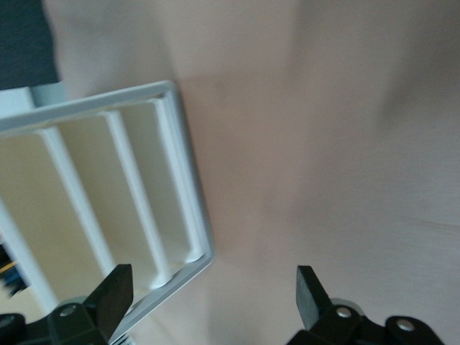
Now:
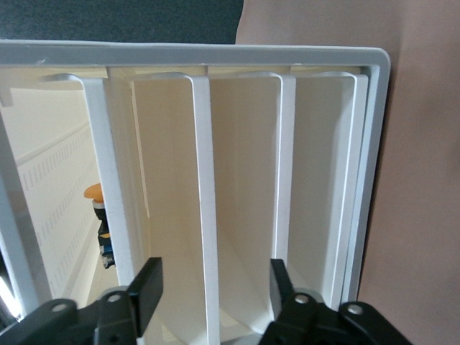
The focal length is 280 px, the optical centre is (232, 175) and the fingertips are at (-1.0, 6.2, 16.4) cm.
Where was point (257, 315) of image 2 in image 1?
[152, 278]
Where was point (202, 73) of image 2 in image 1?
[49, 124]
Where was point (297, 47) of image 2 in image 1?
[112, 93]
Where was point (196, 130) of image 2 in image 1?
[60, 162]
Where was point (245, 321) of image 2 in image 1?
[145, 286]
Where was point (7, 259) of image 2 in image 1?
out of view
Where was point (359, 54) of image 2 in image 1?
[154, 88]
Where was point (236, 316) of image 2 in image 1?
[137, 286]
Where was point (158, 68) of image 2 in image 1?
[13, 130]
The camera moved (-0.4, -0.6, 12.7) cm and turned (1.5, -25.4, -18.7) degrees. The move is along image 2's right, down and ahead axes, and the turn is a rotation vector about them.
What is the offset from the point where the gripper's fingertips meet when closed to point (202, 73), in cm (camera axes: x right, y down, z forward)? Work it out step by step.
In image 1: (49, 124)
Lens distortion: small
With the camera's turn undone = (49, 124) rotated by (-1.5, 25.4, 18.7) degrees = (212, 109)
Shift in y = 109 − 73 = 36 px
Pixels from centre = 109 − 175 = -66 px
Depth = (focal length × move down − pixels from centre × move ahead) ÷ shift = (280 × (-0.6) − (-66) × 12.7) ÷ 36 = (-168 − (-838.2)) ÷ 36 = 670.2 ÷ 36 = 18.6 cm
Right of the camera = (x − centre x) × depth ÷ focal length = (202 − 232) × 18.6 ÷ 280 = -2.0 cm
Down from the camera = (y − centre y) × depth ÷ focal length = (73 − 175) × 18.6 ÷ 280 = -6.8 cm
Offset = (right, down, depth) − fingertips = (-2.0, -6.8, 18.6) − (-1.0, 6.2, 16.4) = (-1.0, -13.0, 2.2) cm
Between the fingers? no
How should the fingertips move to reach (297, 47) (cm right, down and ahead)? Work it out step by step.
In image 1: (112, 93)
Lens distortion: small
With the camera's turn undone = (112, 93) rotated by (-1.5, 25.4, 18.7) degrees = (270, 93)
Shift in y = 93 − 47 = 46 px
Pixels from centre = 93 − 175 = -82 px
Depth = (focal length × move down − pixels from centre × move ahead) ÷ shift = (280 × (-0.6) − (-82) × 12.7) ÷ 46 = (-168 − (-1041.4)) ÷ 46 = 873.4 ÷ 46 = 19.0 cm
Right of the camera = (x − centre x) × depth ÷ focal length = (297 − 232) × 19.0 ÷ 280 = 4.4 cm
Down from the camera = (y − centre y) × depth ÷ focal length = (47 − 175) × 19.0 ÷ 280 = -8.7 cm
Offset = (right, down, depth) − fingertips = (4.4, -8.7, 19.0) − (-1.0, 6.2, 16.4) = (5.4, -14.9, 2.6) cm
Between the fingers? no
